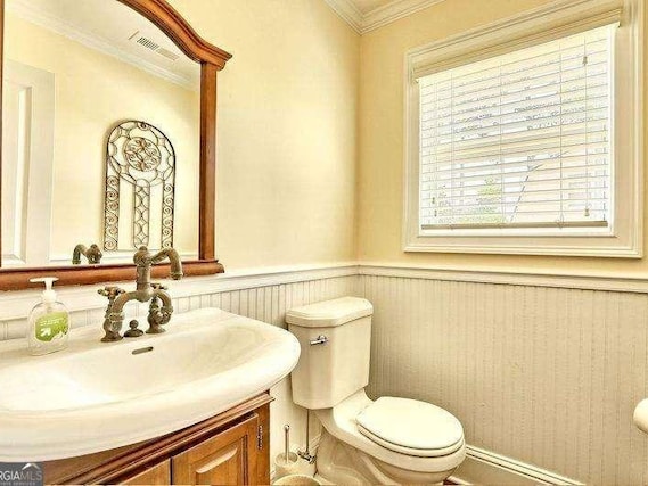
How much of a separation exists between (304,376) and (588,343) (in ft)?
3.79

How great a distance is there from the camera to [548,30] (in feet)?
4.65

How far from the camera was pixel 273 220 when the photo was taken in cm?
150

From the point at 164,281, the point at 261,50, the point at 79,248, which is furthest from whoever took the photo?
the point at 261,50

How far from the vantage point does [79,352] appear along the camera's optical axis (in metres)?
0.79

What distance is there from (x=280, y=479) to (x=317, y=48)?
6.15ft

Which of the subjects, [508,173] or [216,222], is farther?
[508,173]

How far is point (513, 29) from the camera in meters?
1.49

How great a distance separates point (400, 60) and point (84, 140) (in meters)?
1.54

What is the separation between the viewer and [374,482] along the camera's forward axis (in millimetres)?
1380

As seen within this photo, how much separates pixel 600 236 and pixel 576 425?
0.77 m

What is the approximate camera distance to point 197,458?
2.33ft

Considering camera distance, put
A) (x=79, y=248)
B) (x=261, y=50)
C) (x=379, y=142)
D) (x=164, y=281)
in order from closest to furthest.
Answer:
1. (x=79, y=248)
2. (x=164, y=281)
3. (x=261, y=50)
4. (x=379, y=142)

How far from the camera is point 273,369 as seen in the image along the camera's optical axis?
71 cm

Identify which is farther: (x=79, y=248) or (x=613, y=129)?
(x=613, y=129)

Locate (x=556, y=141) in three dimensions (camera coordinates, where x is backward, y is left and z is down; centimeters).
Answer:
(-143, -99, -43)

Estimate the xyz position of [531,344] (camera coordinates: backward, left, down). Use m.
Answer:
(-1.46, -0.89, 0.44)

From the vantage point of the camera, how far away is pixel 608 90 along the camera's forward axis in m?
1.32

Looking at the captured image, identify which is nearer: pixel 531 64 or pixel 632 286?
pixel 632 286

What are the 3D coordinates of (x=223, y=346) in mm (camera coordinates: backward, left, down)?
(-984, 279, 291)

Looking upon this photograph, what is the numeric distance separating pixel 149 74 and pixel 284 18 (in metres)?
0.74

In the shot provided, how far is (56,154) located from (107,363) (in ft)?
1.78

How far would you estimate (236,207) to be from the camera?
53.2 inches
